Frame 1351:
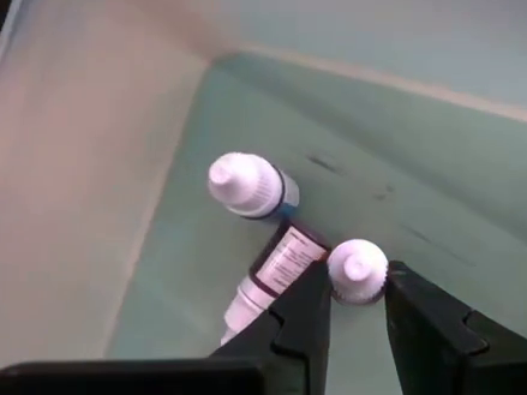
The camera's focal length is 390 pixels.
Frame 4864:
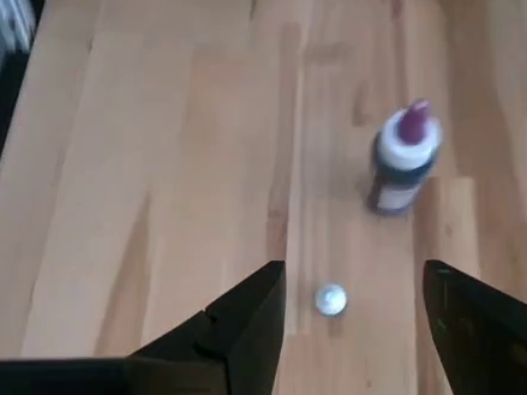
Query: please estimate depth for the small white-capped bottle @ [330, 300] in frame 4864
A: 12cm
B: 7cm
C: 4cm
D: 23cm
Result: D: 23cm
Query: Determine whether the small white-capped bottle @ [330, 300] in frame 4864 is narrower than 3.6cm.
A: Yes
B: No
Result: A: Yes
